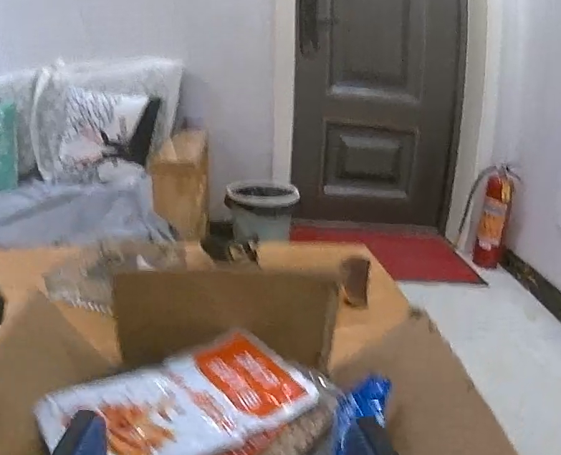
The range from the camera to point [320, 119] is 2.06 meters.
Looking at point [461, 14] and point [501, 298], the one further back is point [461, 14].
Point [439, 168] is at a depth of 2.22 meters.
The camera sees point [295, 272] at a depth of 0.23 meters.
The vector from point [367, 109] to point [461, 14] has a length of 0.76 meters.
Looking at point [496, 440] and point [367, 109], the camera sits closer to point [496, 440].
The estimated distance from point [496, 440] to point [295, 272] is 0.13 meters.
